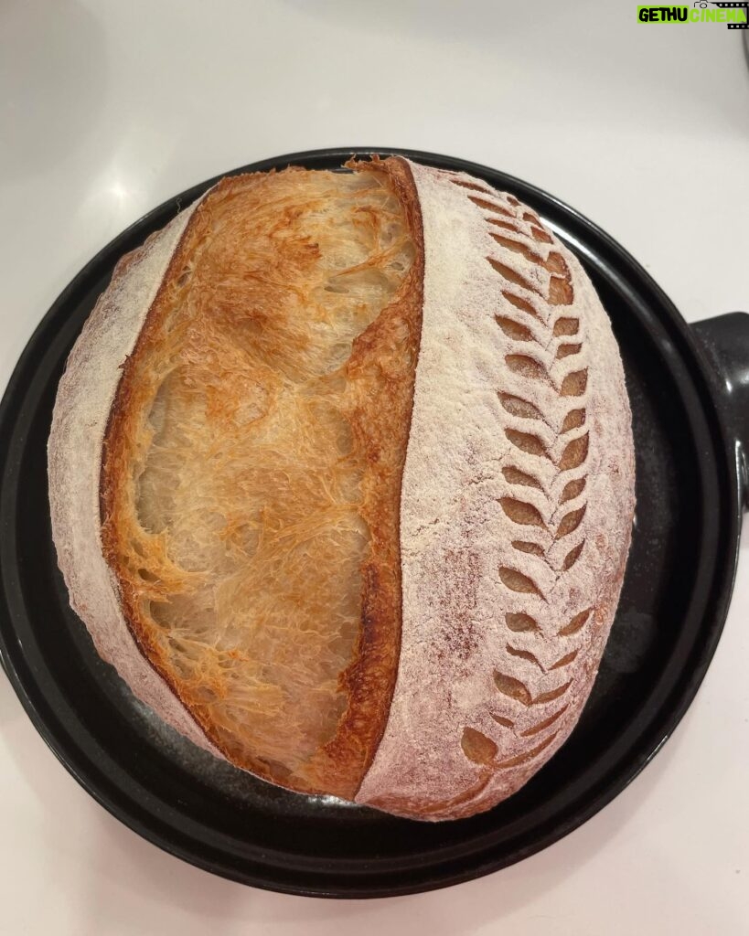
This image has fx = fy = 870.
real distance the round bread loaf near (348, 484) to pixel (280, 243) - 3.8 inches
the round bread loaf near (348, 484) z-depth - 11.8 inches
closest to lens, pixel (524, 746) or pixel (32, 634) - pixel (524, 746)
